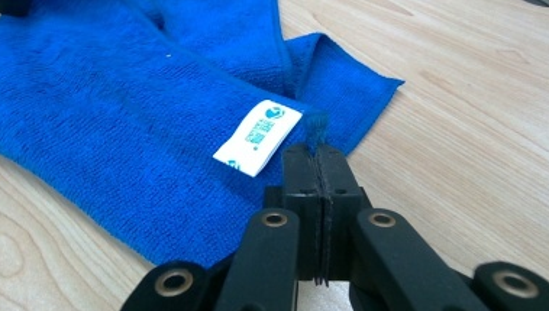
Depth of the spot at 501,155 from the viewer, in centimetres? 16.5 cm.
closest to cam between the spot at 65,300 and the spot at 271,55? The spot at 65,300.
What depth would a depth sensor at the camera report for the spot at 290,110, in centimetres? 13.9 cm.
what depth is the spot at 174,146 at
In centimetres, please. 15.2 cm.
Quick one: depth of the spot at 21,113, in centimetres? 16.6 cm.
